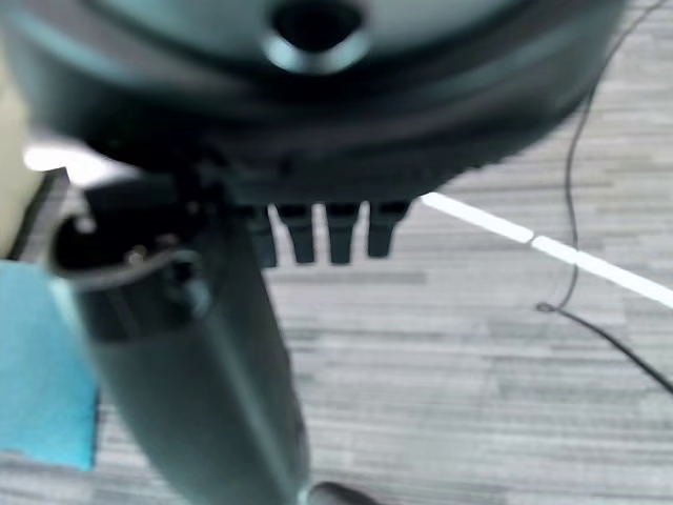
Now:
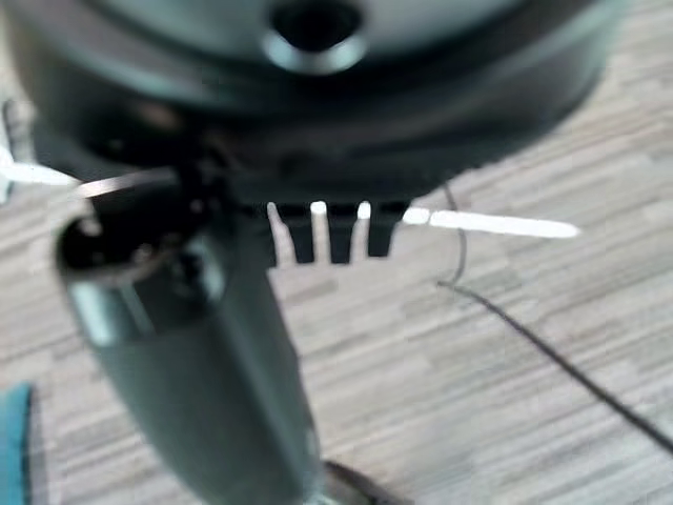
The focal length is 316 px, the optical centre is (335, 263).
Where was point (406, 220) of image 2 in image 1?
[522, 238]
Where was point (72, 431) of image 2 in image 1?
hidden
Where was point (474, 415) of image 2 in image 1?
[530, 459]
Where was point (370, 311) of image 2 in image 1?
[452, 314]
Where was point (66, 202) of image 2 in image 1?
hidden
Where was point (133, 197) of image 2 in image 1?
on the gripper
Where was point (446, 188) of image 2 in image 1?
[579, 220]
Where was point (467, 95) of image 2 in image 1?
on the gripper
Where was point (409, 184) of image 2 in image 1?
on the gripper
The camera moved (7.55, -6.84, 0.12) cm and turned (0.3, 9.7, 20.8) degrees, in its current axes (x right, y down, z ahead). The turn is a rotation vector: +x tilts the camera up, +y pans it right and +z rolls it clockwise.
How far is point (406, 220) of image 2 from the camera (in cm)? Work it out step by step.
In image 1: (522, 238)
Lens distortion: small
With the camera's turn undone = (522, 238) rotated by (-0.3, -9.7, -20.8) degrees = (438, 191)
Parallax in x = 438 − 406 = 32 px
Pixels from centre = 438 − 335 = 103 px
Depth = (focal length × move right − pixels from centre × move ahead) / parallax = (316 × 7.55 − 103 × 0.12) / 32 = (2385.8 − 12.36) / 32 = 2373.44 / 32 = 74.2 cm
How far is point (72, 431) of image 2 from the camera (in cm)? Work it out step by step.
In image 1: hidden, so can't triangulate
Depth ≈ 68.5 cm
